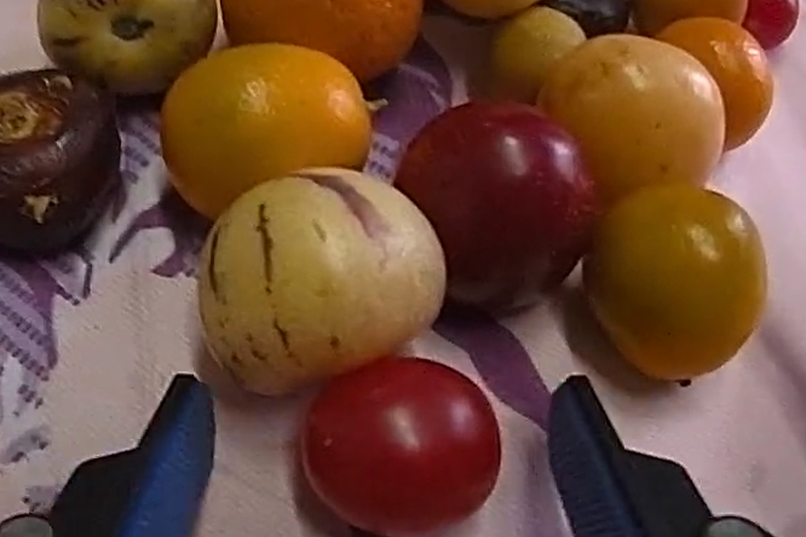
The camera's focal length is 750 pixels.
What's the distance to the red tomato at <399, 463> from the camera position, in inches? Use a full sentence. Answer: From the lens, the red tomato at <399, 463> is about 4 in away.
